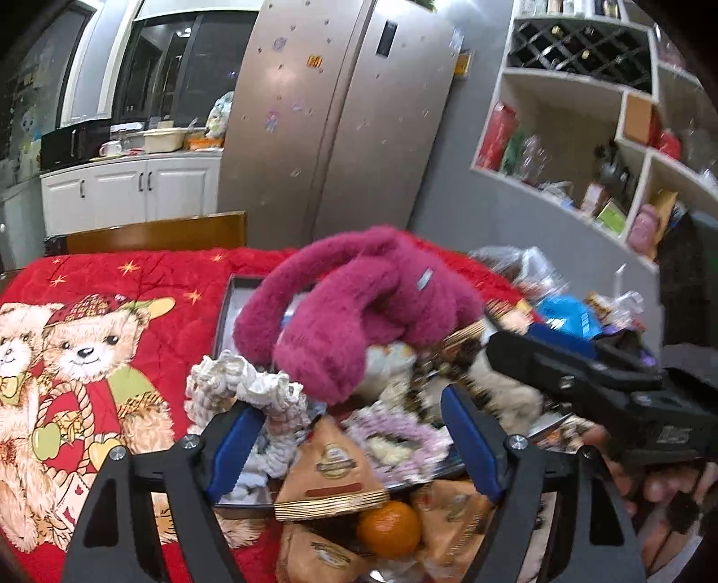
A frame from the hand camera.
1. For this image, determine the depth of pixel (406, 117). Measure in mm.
973 mm
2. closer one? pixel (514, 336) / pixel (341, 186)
pixel (514, 336)
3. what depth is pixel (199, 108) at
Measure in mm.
1207 mm
